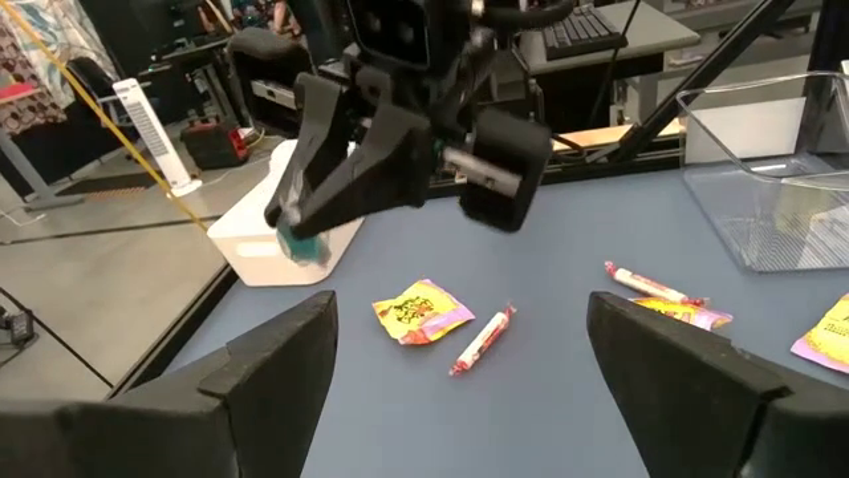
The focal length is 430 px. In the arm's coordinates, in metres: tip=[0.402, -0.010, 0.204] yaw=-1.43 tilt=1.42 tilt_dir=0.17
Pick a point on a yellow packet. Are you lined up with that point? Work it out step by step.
Yellow packet: pixel (422, 314)
Spot straight below the gripper: below the picture
Offset right in the picture ≈ -0.056 m
Offset up in the picture ≈ 0.241 m
Picture right, in the arm's axes = (cos(yaw), sin(yaw)) = (cos(-1.43), sin(-1.43)) = (0.140, -0.990)
Picture up, in the arm's axes = (-sin(yaw), cos(yaw)) = (0.990, 0.140)
Move = offset right · picture right + offset up · picture up = -0.056 · (0.140, -0.990) + 0.241 · (0.990, 0.140) = (0.231, 0.089) m
Target = tip + move = (0.402, -0.010) + (0.231, 0.089) = (0.633, 0.079) m
Distance to move = √(0.231² + 0.089²) = 0.248 m
Lined up (within 0.02 m)? 0.248 ≥ 0.02, so no
